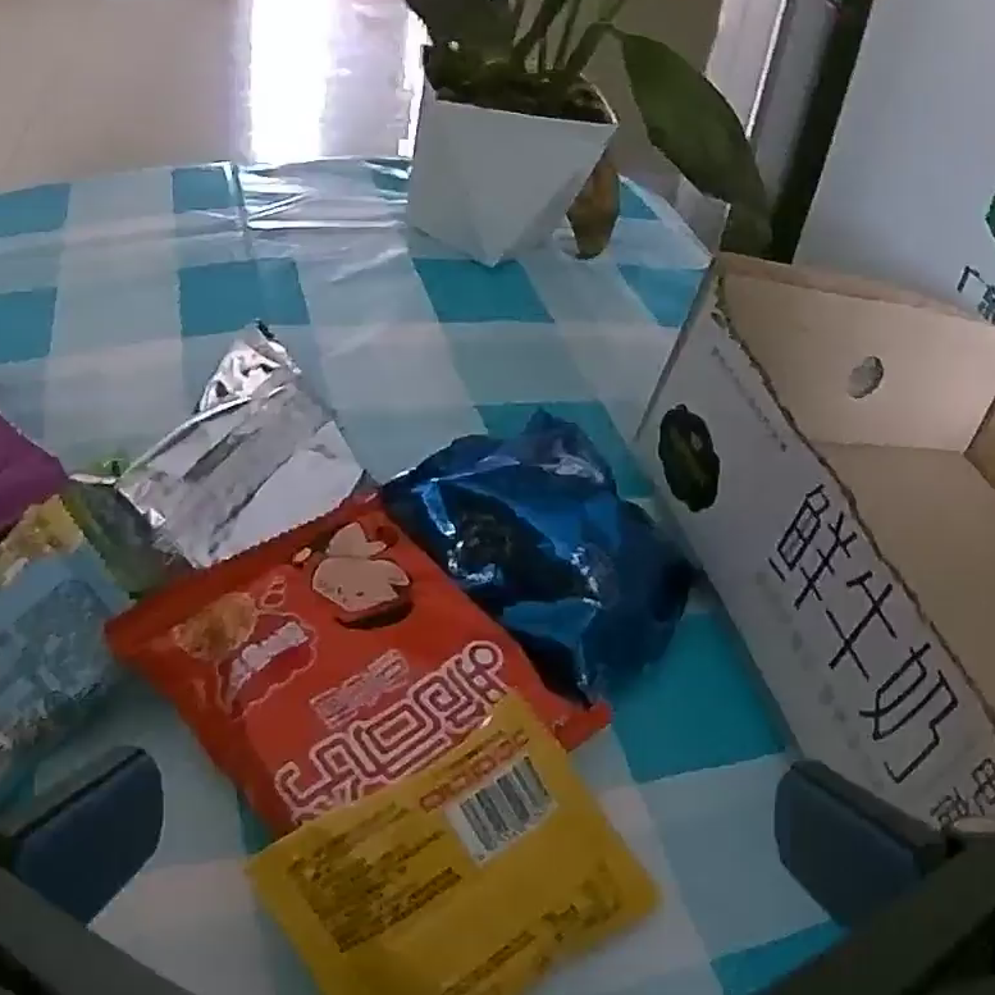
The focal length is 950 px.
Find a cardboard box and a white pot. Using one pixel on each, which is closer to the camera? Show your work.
Cardboard box: at (968, 620), depth ≈ 33.7 cm
White pot: at (492, 174), depth ≈ 41.1 cm
Depths: 33.7 < 41.1
Answer: cardboard box
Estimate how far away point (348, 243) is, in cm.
44.6
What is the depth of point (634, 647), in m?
0.278
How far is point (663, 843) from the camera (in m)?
0.254
